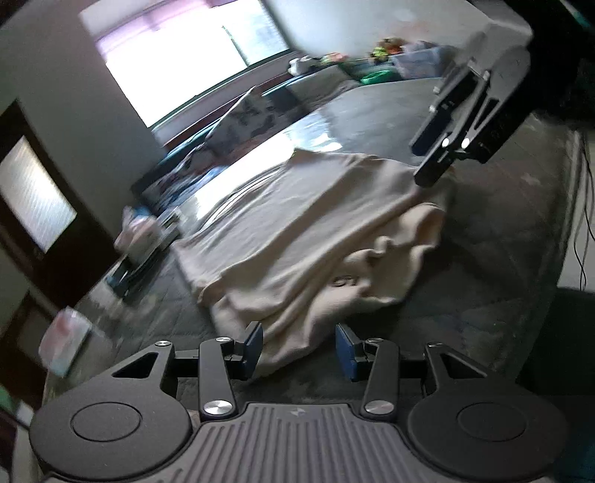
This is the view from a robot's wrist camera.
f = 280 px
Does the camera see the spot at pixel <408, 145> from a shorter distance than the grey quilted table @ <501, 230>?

No

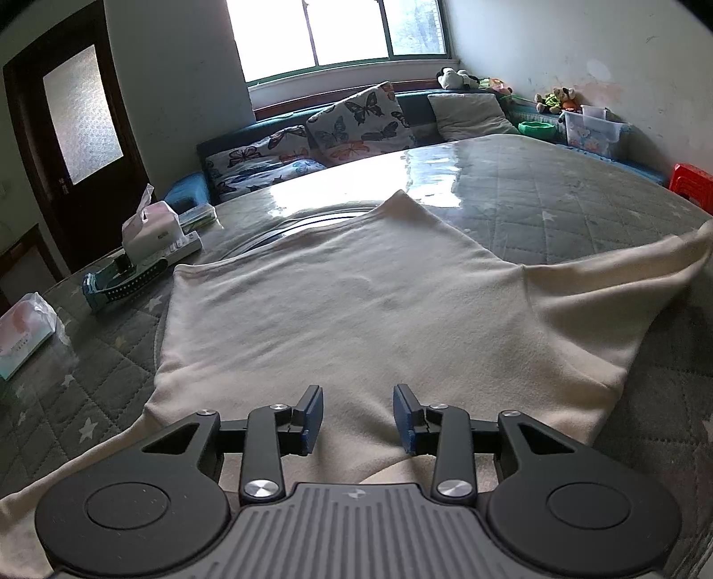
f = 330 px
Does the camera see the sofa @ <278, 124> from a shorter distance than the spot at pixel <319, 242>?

No

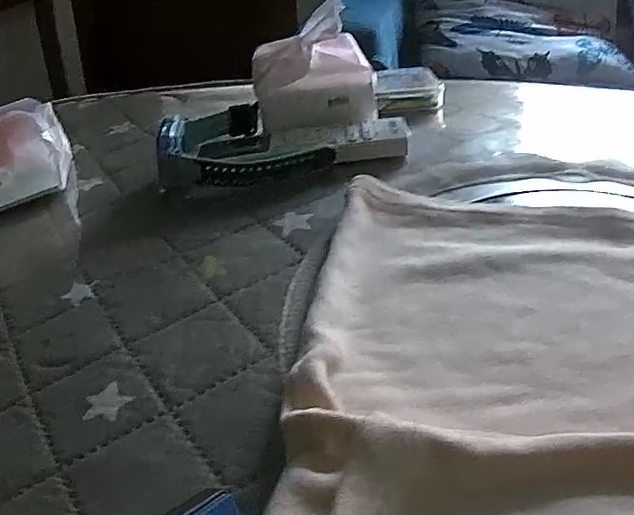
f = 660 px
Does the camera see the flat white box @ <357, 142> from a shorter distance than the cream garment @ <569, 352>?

No

